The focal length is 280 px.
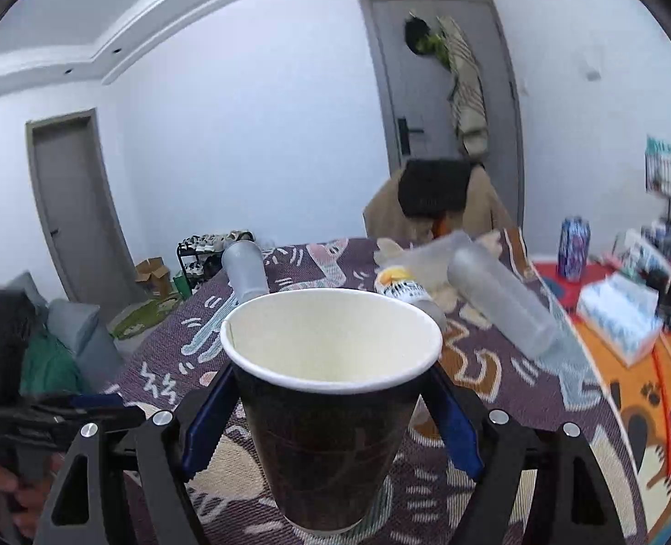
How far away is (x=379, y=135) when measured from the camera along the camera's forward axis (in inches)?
62.09

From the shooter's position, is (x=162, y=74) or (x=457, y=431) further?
(x=162, y=74)

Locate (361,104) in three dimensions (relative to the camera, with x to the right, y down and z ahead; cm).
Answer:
(16.4, -103.4, 150.6)

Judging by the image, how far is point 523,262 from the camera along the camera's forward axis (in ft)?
1.532

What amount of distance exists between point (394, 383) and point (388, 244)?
0.521 meters

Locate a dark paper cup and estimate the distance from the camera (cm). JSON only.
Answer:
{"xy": [329, 410], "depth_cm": 7.3}

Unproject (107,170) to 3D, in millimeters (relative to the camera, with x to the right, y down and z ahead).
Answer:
(-2131, -1000, 1874)

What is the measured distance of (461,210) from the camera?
2.917 ft

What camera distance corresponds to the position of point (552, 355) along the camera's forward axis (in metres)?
0.262

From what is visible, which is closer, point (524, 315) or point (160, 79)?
point (524, 315)

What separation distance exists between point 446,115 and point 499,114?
14.07 inches

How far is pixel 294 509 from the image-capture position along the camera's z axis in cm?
10.3

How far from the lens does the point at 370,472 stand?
0.295 ft

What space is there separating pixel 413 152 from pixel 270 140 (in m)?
0.928

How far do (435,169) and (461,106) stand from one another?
719mm

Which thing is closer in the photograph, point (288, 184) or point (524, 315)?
point (524, 315)

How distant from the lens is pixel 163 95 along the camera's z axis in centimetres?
162.9

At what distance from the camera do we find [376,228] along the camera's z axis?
113.1cm
